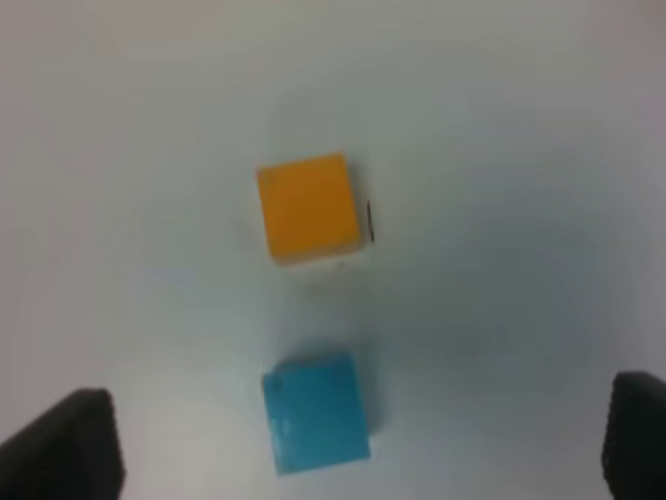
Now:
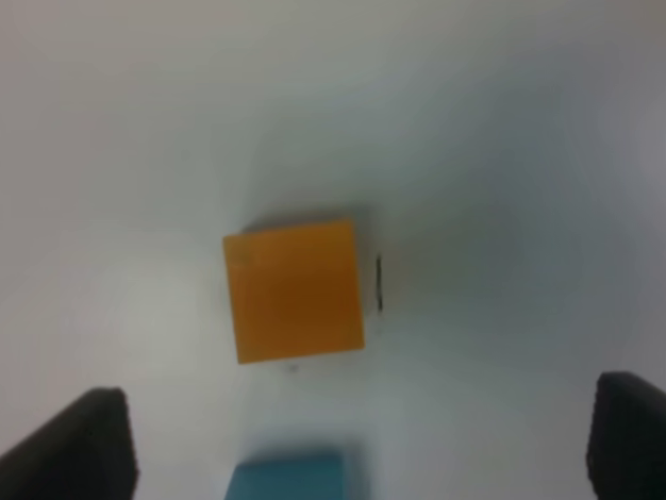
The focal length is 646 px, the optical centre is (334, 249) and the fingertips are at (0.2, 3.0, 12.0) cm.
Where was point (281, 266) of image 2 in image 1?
[297, 185]
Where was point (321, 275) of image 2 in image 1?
[326, 190]
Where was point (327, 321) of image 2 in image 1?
[332, 221]
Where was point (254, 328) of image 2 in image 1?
[280, 229]
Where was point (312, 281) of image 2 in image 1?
[319, 195]
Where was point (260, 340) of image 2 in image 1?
[285, 237]
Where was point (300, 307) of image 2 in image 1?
[312, 213]
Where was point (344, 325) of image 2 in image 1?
[344, 223]
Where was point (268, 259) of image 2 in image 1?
[287, 181]
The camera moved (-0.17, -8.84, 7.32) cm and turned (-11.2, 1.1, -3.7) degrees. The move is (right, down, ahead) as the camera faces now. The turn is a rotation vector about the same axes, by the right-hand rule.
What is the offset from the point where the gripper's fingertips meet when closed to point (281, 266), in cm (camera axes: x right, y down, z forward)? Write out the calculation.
Match in image 1: (297, 185)
Lens distortion: small
Corrected for the turn = (297, 185) rotated by (11.2, -1.1, 3.7) degrees = (291, 50)
Parallax in y = 50 - 266 = -216 px
Pixels from centre = 50 - 249 = -199 px
Depth = (focal length * move down - pixels from centre * move ahead) / parallax = (646 * (-8.84) - (-199) * 7.32) / (-216) = (-5710.64 - (-1456.68)) / (-216) = -4253.96 / (-216) = 19.7 cm
Right of the camera = (x - centre x) * depth / focal length = (281 - 334) * 19.7 / 646 = -1.6 cm
Down from the camera = (y - centre y) * depth / focal length = (266 - 249) * 19.7 / 646 = 0.5 cm
Offset = (right, down, depth) - fingertips = (-1.6, 0.5, 19.7) - (0.2, 3.0, 12.0) = (-1.8, -2.5, 7.7) cm
Would closing now pinch that exact spot? no
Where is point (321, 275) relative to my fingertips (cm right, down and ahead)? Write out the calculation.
Match in image 1: (326, 190)
Lens distortion: small
Corrected for the turn = (326, 190) rotated by (11.2, -1.1, 3.7) degrees = (321, 58)
Parallax in y = 58 - 275 = -217 px
Pixels from centre = 58 - 249 = -191 px
Depth = (focal length * move down - pixels from centre * move ahead) / parallax = (646 * (-8.84) - (-191) * 7.32) / (-217) = (-5710.64 - (-1398.12)) / (-217) = -4312.52 / (-217) = 19.9 cm
Right of the camera = (x - centre x) * depth / focal length = (321 - 334) * 19.9 / 646 = -0.4 cm
Down from the camera = (y - centre y) * depth / focal length = (275 - 249) * 19.9 / 646 = 0.8 cm
Offset = (right, down, depth) - fingertips = (-0.4, 0.8, 19.9) - (0.2, 3.0, 12.0) = (-0.6, -2.2, 7.9) cm
Would closing now pinch that exact spot? no
